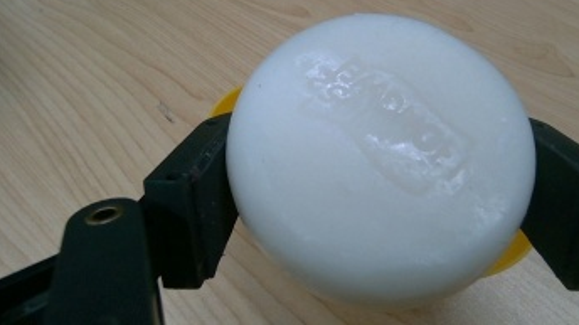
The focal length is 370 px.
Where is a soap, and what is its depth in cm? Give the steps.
Location: (381, 152)
Edge pixels: (258, 69), (500, 251)
Size in pixels = √((500 - 258)² + (251 - 69)²) = 303 px
Actual size ≈ 6.1 cm
Distance from the camera = focal length × actual size / size in pixels = 370 × 6.1 / 303 = 7.4 cm
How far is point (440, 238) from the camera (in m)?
0.066
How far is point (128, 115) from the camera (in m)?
0.216
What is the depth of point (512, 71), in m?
0.226
